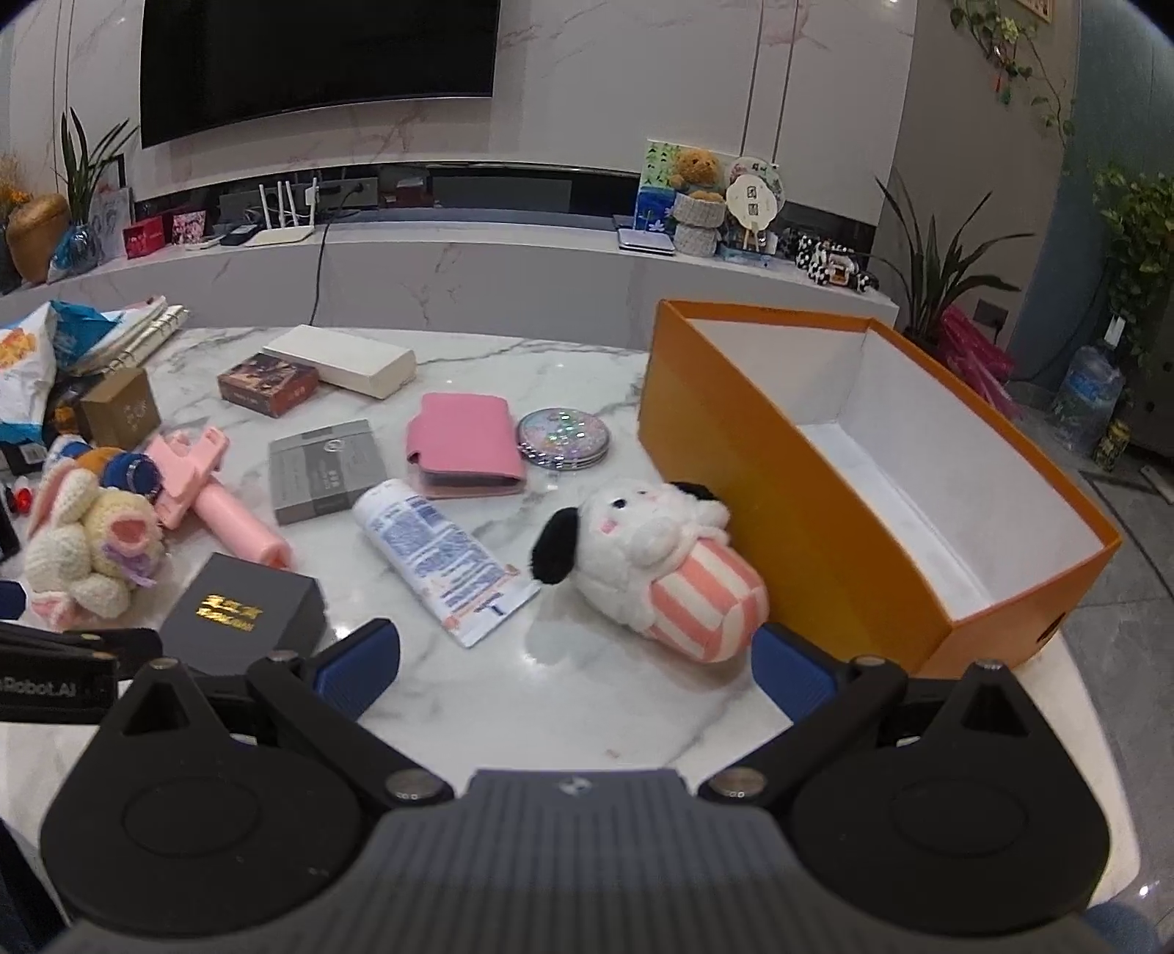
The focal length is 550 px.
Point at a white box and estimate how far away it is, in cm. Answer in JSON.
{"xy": [365, 365], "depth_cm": 44.4}
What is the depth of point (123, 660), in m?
0.137
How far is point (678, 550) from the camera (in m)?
0.252
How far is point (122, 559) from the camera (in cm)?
22.4
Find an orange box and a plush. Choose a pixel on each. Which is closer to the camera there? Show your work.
Orange box: at (955, 505), depth ≈ 36.0 cm
Plush: at (650, 558), depth ≈ 24.9 cm
Depths: 24.9 < 36.0
Answer: plush
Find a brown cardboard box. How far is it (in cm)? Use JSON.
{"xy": [119, 412], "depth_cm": 34.3}
